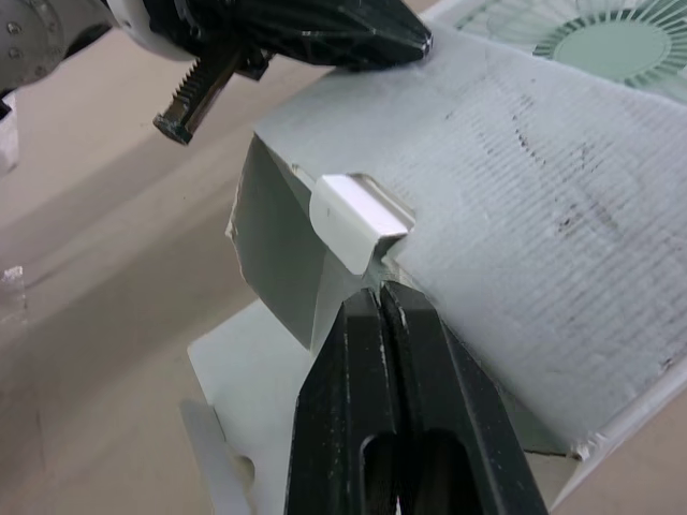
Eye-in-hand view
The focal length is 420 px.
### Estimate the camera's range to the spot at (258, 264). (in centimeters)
16.3 cm

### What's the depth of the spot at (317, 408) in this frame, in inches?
2.6 in

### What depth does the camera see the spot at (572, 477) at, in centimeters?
7.5 cm

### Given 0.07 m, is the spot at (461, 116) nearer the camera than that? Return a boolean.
False

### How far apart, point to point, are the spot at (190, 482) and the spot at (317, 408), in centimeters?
13.9 cm

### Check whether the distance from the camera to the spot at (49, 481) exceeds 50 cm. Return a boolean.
False

